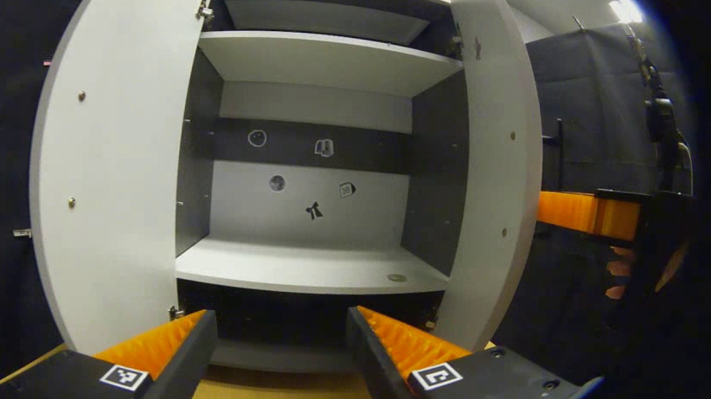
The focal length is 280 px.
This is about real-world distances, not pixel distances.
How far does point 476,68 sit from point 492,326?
0.455 meters

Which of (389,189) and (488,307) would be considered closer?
(488,307)

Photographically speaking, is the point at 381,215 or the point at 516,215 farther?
the point at 381,215

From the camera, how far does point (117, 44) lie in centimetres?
14.9

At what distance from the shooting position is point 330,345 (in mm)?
524

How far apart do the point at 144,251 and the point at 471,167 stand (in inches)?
20.23

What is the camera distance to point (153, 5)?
7.09 inches

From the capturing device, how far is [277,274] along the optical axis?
0.446 metres

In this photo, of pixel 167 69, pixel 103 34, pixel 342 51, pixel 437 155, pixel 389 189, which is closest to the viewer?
pixel 103 34

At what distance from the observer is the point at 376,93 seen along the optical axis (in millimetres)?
677

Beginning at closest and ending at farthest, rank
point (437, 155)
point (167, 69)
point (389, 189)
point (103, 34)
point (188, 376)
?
point (188, 376)
point (103, 34)
point (167, 69)
point (437, 155)
point (389, 189)

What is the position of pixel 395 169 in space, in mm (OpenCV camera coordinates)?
(106, -85, 707)

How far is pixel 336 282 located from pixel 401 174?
38.2 centimetres

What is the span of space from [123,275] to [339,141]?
22.15 inches

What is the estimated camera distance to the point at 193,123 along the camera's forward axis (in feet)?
1.394

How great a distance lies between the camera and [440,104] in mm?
554

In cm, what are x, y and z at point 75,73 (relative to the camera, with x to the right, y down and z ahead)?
(-21.0, -11.4, 10.8)

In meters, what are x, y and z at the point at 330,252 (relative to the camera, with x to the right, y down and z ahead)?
(-0.052, 0.137, 0.616)

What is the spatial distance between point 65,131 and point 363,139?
24.43 inches

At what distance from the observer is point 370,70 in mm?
532

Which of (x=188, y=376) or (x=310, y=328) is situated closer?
(x=188, y=376)

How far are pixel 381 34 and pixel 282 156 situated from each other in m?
0.466

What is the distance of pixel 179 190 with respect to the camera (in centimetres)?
39.8
